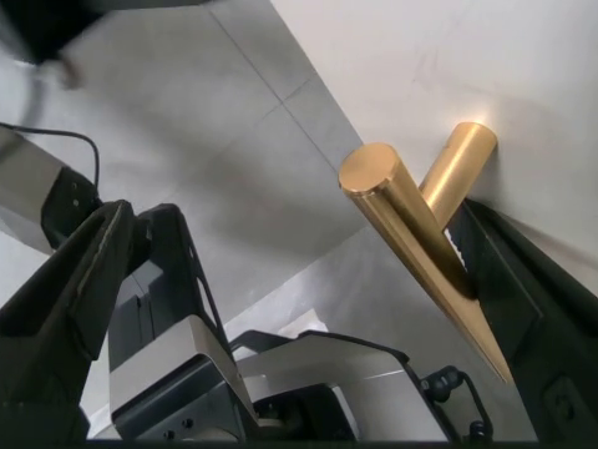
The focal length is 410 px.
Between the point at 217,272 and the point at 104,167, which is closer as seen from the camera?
the point at 104,167

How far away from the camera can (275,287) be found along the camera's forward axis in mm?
1010

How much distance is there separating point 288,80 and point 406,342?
0.514m

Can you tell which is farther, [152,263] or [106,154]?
[106,154]

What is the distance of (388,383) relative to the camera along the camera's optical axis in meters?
0.538

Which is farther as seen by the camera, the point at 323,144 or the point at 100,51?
the point at 323,144

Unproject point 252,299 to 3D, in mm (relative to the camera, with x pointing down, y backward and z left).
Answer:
(188, -1004, 119)

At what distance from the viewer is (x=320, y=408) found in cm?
54.3

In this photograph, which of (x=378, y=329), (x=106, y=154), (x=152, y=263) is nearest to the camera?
(x=152, y=263)

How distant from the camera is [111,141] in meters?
0.608

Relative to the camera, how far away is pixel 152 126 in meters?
0.615

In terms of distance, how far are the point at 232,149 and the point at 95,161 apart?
0.737ft

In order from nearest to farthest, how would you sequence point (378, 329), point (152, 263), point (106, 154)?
point (152, 263), point (106, 154), point (378, 329)

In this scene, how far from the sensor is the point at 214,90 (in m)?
0.607

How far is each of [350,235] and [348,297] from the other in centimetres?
15.2

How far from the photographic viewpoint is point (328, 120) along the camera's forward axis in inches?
28.22

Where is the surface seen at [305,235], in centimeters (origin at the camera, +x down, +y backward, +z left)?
(2.4, -91.5, -1.3)

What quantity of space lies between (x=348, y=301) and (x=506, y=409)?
0.346m

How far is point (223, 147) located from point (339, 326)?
44.4 cm

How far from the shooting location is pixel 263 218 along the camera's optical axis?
83.5 cm

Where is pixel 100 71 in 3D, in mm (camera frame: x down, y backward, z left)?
(-212, -533, 275)

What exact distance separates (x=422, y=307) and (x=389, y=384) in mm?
291

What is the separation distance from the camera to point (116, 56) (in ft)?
1.725
